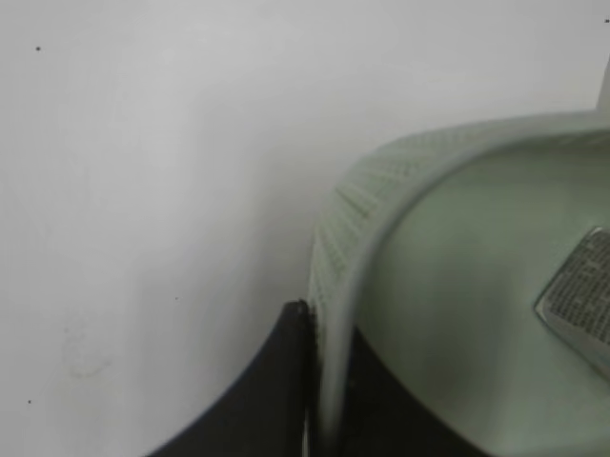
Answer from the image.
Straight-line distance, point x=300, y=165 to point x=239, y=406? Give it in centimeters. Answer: ~12.3 cm
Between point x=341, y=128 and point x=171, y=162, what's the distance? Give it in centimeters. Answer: ~6.8 cm
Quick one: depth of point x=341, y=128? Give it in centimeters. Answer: ~18.6 cm
